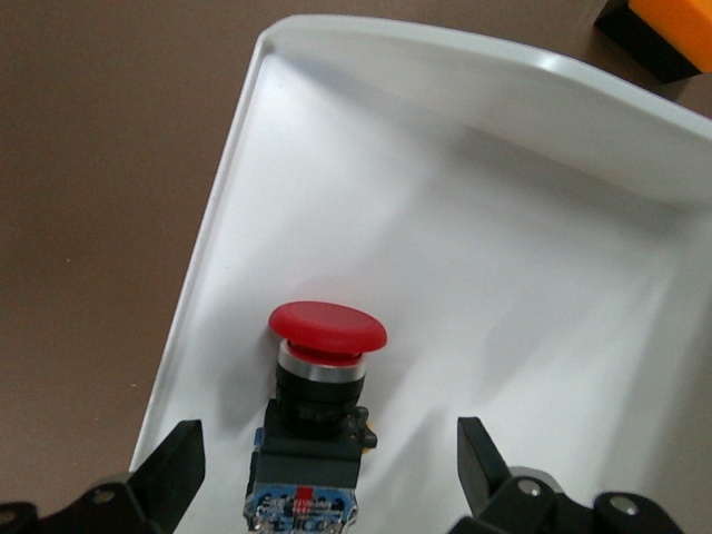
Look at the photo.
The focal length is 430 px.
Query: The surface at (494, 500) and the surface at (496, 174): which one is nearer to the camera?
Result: the surface at (494, 500)
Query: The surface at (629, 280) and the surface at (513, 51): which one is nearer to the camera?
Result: the surface at (513, 51)
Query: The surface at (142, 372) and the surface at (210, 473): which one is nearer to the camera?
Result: the surface at (210, 473)
